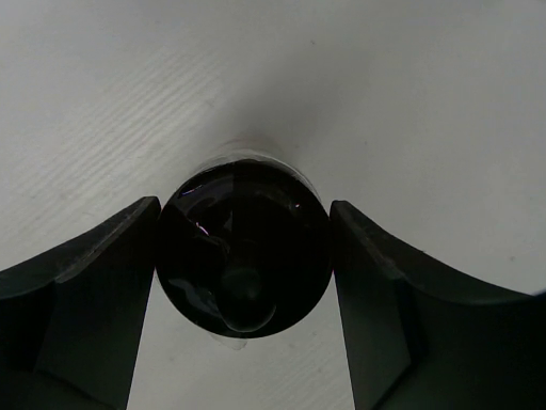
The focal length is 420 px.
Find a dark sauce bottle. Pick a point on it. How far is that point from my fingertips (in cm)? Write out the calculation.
Where the fingertips would meet: at (244, 208), depth ≈ 14.9 cm
Dark sauce bottle: at (242, 249), depth ≈ 12.5 cm
Ahead = object depth - fingertip depth = 12.5 - 14.9 = -2.4 cm
Right of the fingertips ≈ 0.0 cm
Down from the fingertips ≈ 1.0 cm
Straight-line distance = √(ahead² + right² + down²) = √((-2.4)² + 0.0² + 1.0²) = 2.6 cm
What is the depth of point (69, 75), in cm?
23.7
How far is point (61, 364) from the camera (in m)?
0.073
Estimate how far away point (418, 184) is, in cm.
26.6
